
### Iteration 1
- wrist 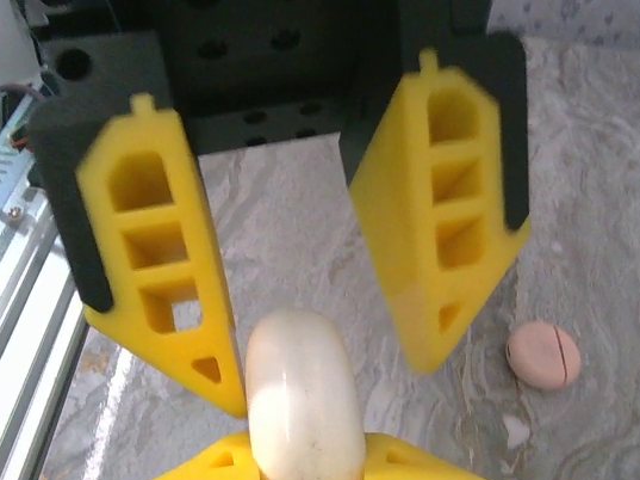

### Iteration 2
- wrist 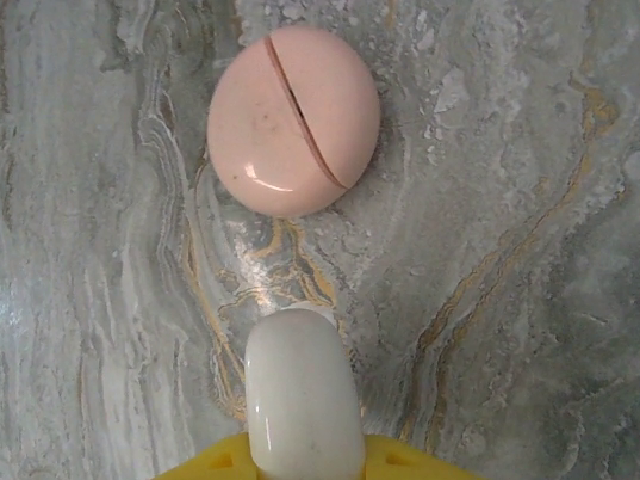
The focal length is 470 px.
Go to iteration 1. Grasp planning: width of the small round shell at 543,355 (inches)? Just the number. 2.0
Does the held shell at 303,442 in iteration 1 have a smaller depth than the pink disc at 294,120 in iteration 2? Yep.
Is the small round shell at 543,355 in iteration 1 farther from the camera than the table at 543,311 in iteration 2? Yep.
